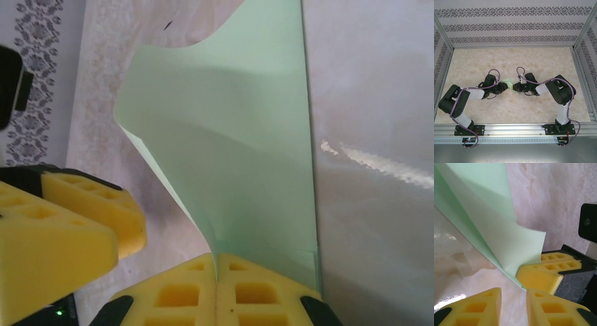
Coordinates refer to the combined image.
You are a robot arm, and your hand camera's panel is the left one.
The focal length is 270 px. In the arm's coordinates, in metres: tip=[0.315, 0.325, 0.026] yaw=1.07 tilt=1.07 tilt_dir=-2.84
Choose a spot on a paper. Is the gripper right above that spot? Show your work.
Paper: at (230, 156)
Going straight down, the gripper lands at: (251, 262)
Offset right in the picture ≈ -0.003 m
Offset up in the picture ≈ 0.041 m
Picture right, in the arm's axes = (cos(yaw), sin(yaw)) = (cos(1.07), sin(1.07)) = (0.480, 0.877)
Picture up, in the arm's axes = (-sin(yaw), cos(yaw)) = (-0.877, 0.480)
Move = offset right · picture right + offset up · picture up = -0.003 · (0.480, 0.877) + 0.041 · (-0.877, 0.480) = (-0.037, 0.017) m
Goal = tip + move = (0.315, 0.325) + (-0.037, 0.017) = (0.278, 0.342) m
Length of the move = √((-0.037)² + 0.017²) = 0.041 m
Lined up (within 0.02 m)? 0.041 ≥ 0.02, so no
